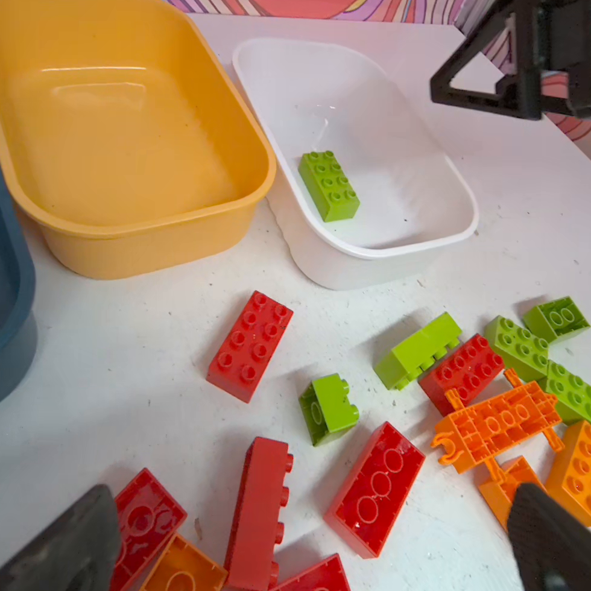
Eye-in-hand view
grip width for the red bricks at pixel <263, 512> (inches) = 0.9
